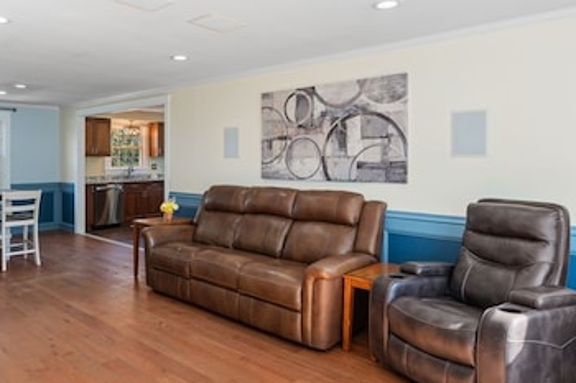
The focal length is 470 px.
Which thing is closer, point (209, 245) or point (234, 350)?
point (234, 350)

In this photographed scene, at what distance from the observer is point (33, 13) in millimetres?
2808

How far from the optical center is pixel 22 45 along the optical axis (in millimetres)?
3555

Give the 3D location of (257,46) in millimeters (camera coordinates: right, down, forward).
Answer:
(-270, -1202, 3892)

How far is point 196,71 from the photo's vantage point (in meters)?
4.86

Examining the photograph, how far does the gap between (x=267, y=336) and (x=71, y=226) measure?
561 centimetres

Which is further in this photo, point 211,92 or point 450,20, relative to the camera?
point 211,92

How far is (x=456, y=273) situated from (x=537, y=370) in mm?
790

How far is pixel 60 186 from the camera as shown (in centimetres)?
796

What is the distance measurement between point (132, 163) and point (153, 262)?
5.93 meters

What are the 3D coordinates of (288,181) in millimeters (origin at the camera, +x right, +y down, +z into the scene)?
(-19, -101, 4684)

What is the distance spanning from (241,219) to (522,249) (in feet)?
7.76

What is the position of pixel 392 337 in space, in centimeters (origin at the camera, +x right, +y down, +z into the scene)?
(59, 85, 292)

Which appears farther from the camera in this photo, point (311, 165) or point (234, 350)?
point (311, 165)

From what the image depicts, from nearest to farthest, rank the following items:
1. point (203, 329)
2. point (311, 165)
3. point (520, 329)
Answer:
point (520, 329) < point (203, 329) < point (311, 165)

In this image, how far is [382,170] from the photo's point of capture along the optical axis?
4.06 metres

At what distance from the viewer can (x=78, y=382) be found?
2.63 m

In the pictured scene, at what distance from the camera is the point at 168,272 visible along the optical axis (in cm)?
423

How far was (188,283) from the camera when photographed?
4.05 metres

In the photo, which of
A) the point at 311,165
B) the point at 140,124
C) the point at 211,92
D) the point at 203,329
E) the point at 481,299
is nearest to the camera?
the point at 481,299

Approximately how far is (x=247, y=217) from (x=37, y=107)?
5218 mm

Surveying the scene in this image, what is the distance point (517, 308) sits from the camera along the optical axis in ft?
8.46

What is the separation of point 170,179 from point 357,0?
377 centimetres
